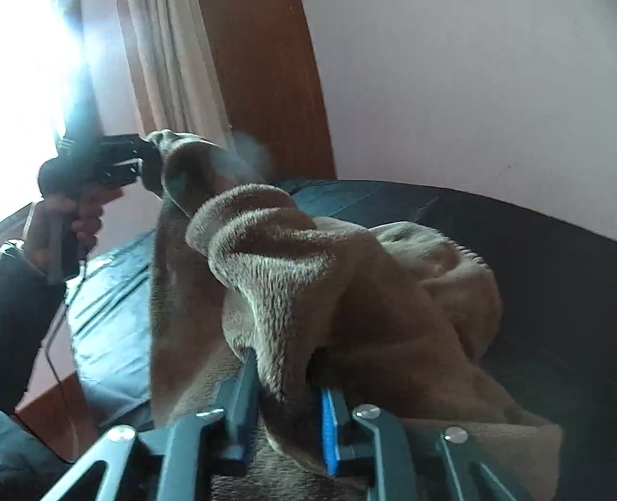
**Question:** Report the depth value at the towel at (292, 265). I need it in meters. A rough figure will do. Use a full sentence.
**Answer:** The camera's distance to the towel at (292, 265) comes out to 0.12 meters.

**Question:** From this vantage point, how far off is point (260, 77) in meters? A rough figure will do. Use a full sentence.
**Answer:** From the lens, point (260, 77) is about 1.41 meters away.

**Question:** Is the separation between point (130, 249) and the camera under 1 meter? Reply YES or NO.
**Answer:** YES

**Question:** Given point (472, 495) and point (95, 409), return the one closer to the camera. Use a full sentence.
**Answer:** Of point (472, 495) and point (95, 409), nearest the camera position is point (472, 495).

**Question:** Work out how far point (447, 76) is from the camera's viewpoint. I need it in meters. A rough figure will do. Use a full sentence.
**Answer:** The z-distance from the camera to point (447, 76) is 1.23 meters.

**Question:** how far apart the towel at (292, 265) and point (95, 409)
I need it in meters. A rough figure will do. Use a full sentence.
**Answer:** Measured point to point, the towel at (292, 265) and point (95, 409) are 0.31 meters apart.

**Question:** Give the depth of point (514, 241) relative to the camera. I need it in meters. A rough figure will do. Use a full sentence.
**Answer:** Point (514, 241) sits 0.39 meters from the camera.

